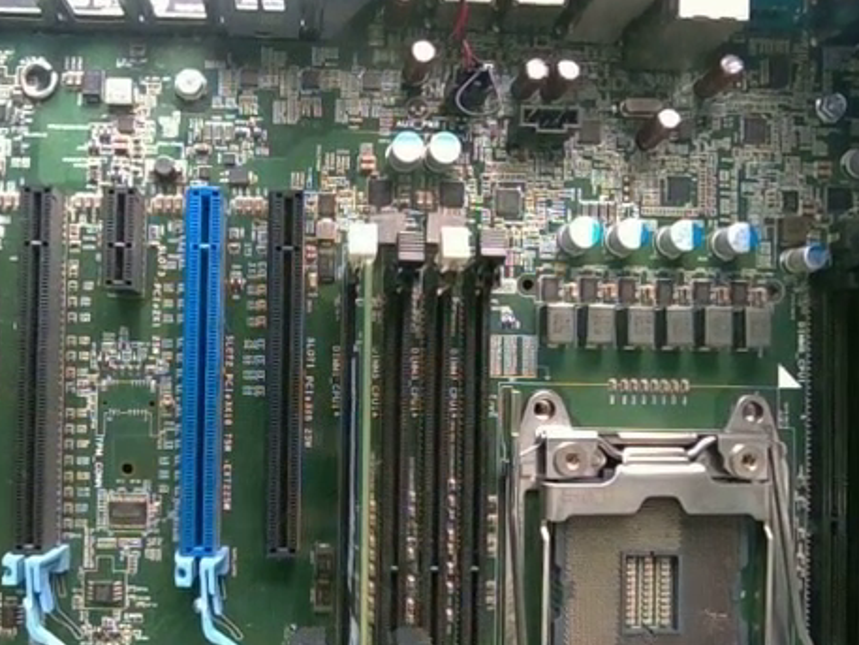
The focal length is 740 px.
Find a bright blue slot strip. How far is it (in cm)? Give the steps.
Pixel: (202, 384)
Edge pixels: (190, 187), (210, 642)
Size in the image = √((210 − 190)² + (642 − 187)²) = 455 px
True size ≈ 11.0 cm
Distance = focal length × true size ÷ size in the image = 740 × 11.0 ÷ 455 = 17.9 cm
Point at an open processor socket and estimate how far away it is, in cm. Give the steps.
Pixel: (656, 566)
Edge pixels: (506, 579), (799, 587)
Size in the image = √((799 − 506)² + (587 − 579)²) = 293 px
True size ≈ 7.7 cm
Distance = focal length × true size ÷ size in the image = 740 × 7.7 ÷ 293 = 19.4 cm
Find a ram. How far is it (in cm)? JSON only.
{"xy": [361, 480], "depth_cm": 16.5}
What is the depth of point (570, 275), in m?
0.195
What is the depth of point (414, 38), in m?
0.195
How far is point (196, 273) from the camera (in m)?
0.183
